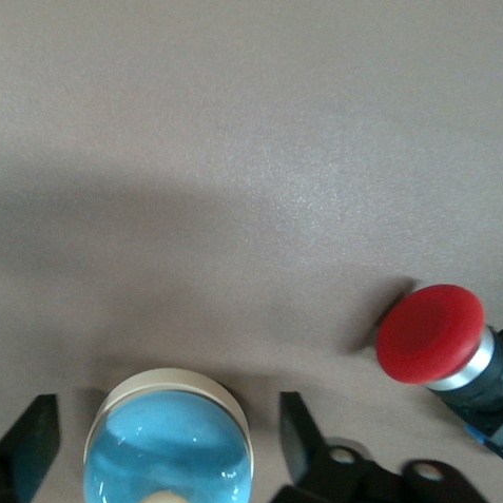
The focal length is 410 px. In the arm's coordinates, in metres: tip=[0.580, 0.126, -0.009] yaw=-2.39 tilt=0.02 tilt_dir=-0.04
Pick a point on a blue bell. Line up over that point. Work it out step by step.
Blue bell: pixel (169, 440)
Going straight down, the gripper lands at: (168, 403)
Offset right in the image ≈ 0.003 m
Offset up in the image ≈ 0.005 m, ignoring height (the point only appears below the landing spot because of the viewpoint)
Image right, in the arm's axes = (cos(yaw), sin(yaw)) = (cos(-2.39), sin(-2.39)) = (-0.731, -0.683)
Image up, in the arm's axes = (-sin(yaw), cos(yaw)) = (0.683, -0.731)
Move = offset right × image right + offset up × image up = 0.003 × (-0.731, -0.683) + 0.005 × (0.683, -0.731) = (0.001, -0.006) m
Goal = tip + move = (0.580, 0.126) + (0.001, -0.006) = (0.581, 0.120) m
Length of the move = √(0.001² + (-0.006)²) = 0.006 m
Lined up before moving (within 0.02 m)? 0.006 < 0.02, so yes
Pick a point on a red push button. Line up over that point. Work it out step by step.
Red push button: pixel (447, 343)
Going straight down, the gripper lands at: (168, 403)
Offset right in the image ≈ 0.091 m
Offset up in the image ≈ 0.034 m
Image right, in the arm's axes = (cos(yaw), sin(yaw)) = (cos(-2.39), sin(-2.39)) = (-0.731, -0.683)
Image up, in the arm's axes = (-sin(yaw), cos(yaw)) = (0.683, -0.731)
Move = offset right × image right + offset up × image up = 0.091 × (-0.731, -0.683) + 0.034 × (0.683, -0.731) = (-0.043, -0.087) m
Goal = tip + move = (0.580, 0.126) + (-0.043, -0.087) = (0.537, 0.039) m
Length of the move = √((-0.043)² + (-0.087)²) = 0.097 m
Lined up before moving (within 0.02 m)? 0.097 ≥ 0.02, so no
